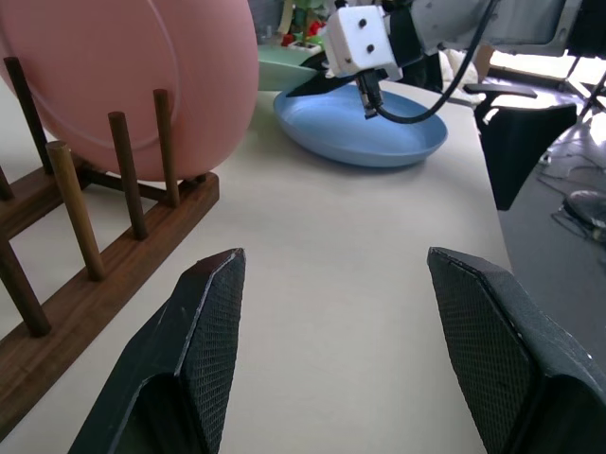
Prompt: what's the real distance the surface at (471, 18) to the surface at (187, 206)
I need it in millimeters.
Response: 279 millimeters.

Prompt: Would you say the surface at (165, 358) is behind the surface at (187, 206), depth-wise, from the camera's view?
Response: No.

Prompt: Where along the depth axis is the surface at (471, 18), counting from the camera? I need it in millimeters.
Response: 308 millimeters.

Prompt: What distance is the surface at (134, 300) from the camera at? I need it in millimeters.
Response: 225 millimeters.

